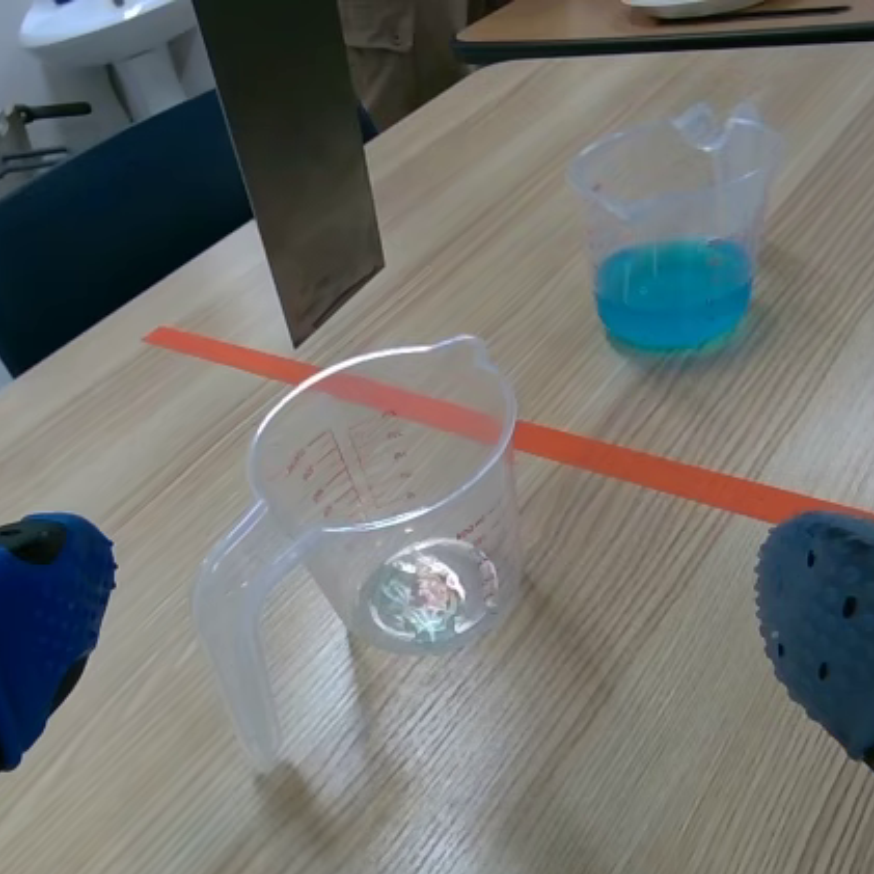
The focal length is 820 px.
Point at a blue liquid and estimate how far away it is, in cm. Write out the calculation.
Position in the image: (667, 295)
Opposite edges: (596, 294), (750, 294)
Span in the image = 750 - 596 = 154 px
Physical span: about 7.3 cm
Depth = focal length * physical span / span in the image = 820 * 7.3 / 154 = 38.9 cm
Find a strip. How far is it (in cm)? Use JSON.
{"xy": [727, 493], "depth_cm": 33.1}
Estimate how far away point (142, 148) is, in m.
0.708
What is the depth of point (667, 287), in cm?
38.2
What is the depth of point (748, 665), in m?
0.275
